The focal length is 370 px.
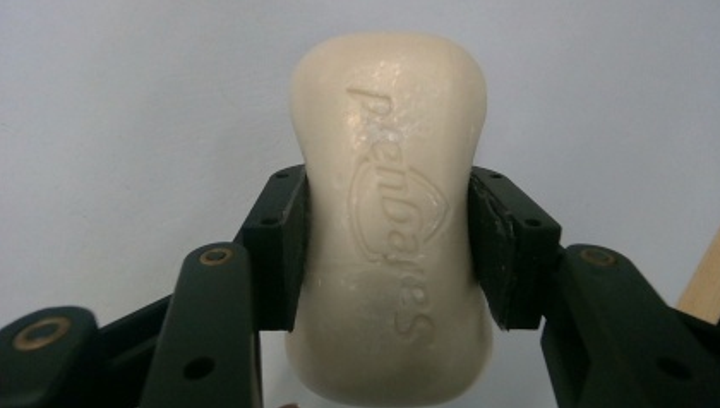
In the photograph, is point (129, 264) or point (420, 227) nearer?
point (420, 227)

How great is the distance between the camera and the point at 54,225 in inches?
5.69

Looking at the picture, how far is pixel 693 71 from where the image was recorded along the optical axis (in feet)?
0.500

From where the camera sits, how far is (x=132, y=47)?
0.150m

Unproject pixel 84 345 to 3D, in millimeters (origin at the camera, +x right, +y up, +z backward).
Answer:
(-40, -20, -53)

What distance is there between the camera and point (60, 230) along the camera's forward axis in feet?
0.474

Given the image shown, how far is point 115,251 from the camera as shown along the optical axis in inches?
5.67

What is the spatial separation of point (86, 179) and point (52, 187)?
1.4cm

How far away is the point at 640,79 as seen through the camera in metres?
0.152

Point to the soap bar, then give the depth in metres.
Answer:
(390, 223), 0.075 metres

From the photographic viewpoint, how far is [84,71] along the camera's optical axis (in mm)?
150

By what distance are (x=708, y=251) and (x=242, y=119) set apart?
0.631 ft

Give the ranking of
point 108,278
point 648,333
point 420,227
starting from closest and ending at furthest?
point 648,333
point 420,227
point 108,278

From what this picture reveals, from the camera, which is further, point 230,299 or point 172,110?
point 172,110

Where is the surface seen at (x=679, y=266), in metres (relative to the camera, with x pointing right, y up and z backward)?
(0.127, -0.025, -0.146)

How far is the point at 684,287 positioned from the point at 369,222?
14.7 centimetres

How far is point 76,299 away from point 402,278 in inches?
5.43

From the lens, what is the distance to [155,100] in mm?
149
